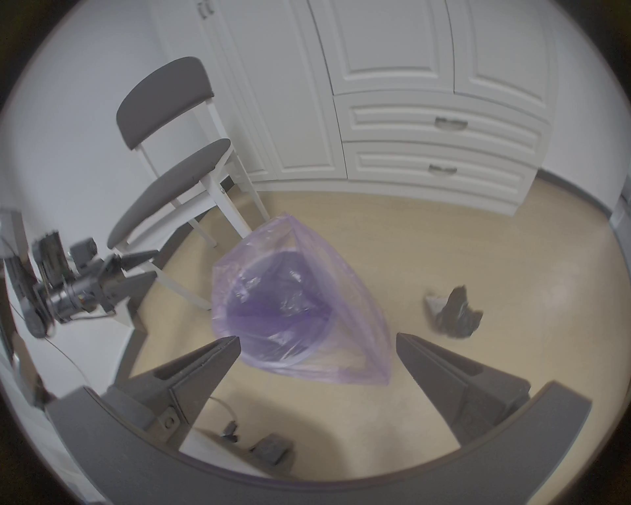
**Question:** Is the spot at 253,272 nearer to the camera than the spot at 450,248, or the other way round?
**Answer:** the spot at 253,272

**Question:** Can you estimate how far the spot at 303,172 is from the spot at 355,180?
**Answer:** 0.26 m

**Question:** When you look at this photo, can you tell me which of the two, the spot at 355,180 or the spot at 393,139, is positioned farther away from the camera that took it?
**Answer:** the spot at 355,180

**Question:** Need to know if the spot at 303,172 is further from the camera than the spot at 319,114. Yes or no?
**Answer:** yes

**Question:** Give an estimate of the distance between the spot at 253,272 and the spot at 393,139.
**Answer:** 0.64 m

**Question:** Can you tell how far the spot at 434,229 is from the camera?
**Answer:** 0.56 m

